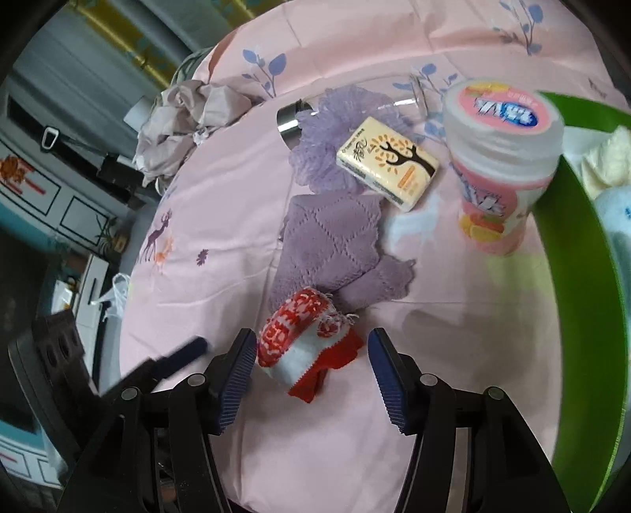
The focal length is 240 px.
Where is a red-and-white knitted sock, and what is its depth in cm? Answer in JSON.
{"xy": [312, 342], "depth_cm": 13.6}
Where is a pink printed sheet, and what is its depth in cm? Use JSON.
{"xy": [220, 221], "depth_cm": 30.6}
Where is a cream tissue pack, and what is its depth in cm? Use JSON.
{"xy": [389, 161], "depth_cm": 16.4}
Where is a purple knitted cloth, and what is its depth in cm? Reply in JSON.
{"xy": [335, 244], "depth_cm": 16.5}
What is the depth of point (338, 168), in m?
0.200
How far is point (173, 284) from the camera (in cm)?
30.7
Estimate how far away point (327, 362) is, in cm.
13.9
